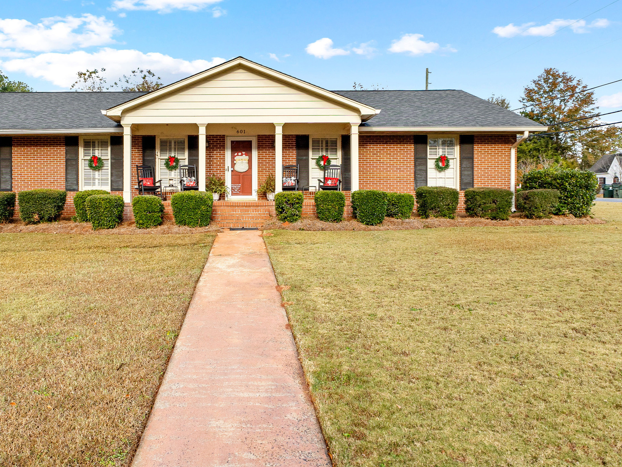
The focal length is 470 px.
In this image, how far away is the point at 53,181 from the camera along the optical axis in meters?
14.2

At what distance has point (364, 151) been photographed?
16.1 metres

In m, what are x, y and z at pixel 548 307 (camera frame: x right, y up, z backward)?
(2.58, -0.79, -5.92)

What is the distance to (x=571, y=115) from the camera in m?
37.7

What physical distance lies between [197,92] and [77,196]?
471 centimetres

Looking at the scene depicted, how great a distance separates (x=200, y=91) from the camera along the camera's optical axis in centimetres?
1348

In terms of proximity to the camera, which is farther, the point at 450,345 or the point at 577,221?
the point at 577,221

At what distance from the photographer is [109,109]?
13.3 m

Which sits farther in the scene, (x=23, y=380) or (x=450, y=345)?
(x=450, y=345)

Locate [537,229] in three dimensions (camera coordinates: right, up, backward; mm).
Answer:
(5635, 187, -13266)

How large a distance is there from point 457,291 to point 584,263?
3325 mm

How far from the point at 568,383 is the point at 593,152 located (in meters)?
48.0

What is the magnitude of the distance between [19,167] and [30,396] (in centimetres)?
1373

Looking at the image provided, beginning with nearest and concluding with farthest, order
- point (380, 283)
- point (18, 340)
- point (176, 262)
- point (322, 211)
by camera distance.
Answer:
1. point (18, 340)
2. point (380, 283)
3. point (176, 262)
4. point (322, 211)

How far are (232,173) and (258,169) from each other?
0.92 meters

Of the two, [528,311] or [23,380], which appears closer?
[23,380]

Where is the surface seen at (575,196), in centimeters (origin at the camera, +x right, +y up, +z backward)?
(767, 121, -1551)

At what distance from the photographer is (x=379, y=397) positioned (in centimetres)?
341

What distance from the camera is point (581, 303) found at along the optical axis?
20.1ft

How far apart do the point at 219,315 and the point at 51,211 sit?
981 cm

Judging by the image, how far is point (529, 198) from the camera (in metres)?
15.1

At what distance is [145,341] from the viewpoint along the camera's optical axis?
4.22m

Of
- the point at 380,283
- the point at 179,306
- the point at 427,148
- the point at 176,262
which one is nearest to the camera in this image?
the point at 179,306
